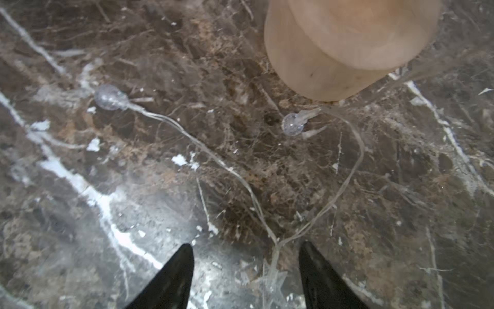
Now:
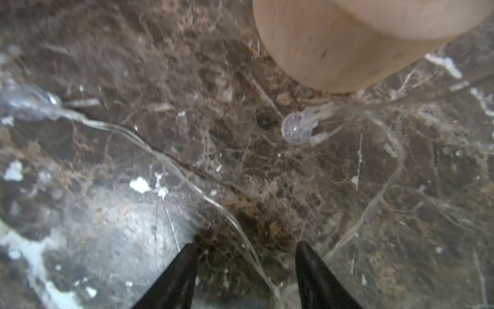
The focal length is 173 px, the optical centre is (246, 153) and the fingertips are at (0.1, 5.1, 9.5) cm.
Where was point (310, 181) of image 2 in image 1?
[302, 164]
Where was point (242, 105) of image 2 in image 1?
[254, 107]
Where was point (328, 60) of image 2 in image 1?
[314, 78]
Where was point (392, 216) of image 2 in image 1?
[363, 195]
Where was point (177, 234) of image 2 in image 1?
[204, 196]
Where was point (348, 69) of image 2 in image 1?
[328, 85]
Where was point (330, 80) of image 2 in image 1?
[317, 92]
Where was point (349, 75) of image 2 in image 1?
[330, 89]
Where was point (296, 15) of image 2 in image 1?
[293, 48]
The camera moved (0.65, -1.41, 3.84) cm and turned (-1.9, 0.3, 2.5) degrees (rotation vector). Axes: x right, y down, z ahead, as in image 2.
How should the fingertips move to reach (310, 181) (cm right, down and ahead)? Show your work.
Same point in image 1: (302, 164)
Lens distortion: small
Without the rotation = (302, 164) rotated by (1.9, -0.3, -2.5) degrees = (301, 156)
Shift in y = 156 − 181 = -25 px
Pixels from centre = 156 − 153 = 3 px
Depth = (focal length × move down − pixels from centre × move ahead) ÷ shift = (173 × (-1.41) − 3 × 3.84) ÷ (-25) = (-243.93 − 11.52) ÷ (-25) = -255.45 ÷ (-25) = 10.2 cm
Right of the camera ≈ 3.8 cm
Down from the camera ≈ 1.5 cm
From the fingertips = (right, down, depth) − fingertips = (3.8, 1.5, 10.2) − (0.1, 5.1, 9.5) = (3.7, -3.6, 0.7) cm
Would closing now pinch that exact spot? no
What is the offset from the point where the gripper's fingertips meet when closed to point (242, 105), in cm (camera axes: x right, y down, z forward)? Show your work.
Same point in image 1: (254, 107)
Lens distortion: small
Without the rotation = (254, 107) rotated by (1.9, -0.3, -2.5) degrees = (251, 101)
Shift in x = 251 − 242 = 9 px, too small to triangulate
Depth by eye ≈ 10.5 cm
Right of the camera ≈ -0.2 cm
Down from the camera ≈ -2.7 cm
From the fingertips = (right, down, depth) − fingertips = (-0.2, -2.7, 10.5) − (0.1, 5.1, 9.5) = (-0.3, -7.8, 1.0) cm
Would closing now pinch that exact spot? no
